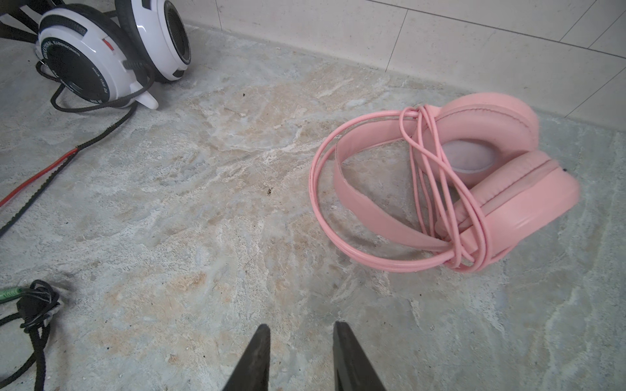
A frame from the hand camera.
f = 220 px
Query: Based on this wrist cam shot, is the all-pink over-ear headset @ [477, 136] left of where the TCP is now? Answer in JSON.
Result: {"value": false}
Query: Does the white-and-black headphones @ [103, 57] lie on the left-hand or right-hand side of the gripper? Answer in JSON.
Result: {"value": "left"}
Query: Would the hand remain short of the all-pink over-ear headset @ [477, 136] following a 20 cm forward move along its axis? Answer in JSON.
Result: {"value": false}
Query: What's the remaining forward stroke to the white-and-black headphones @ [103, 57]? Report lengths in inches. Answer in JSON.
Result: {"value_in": 9.2}
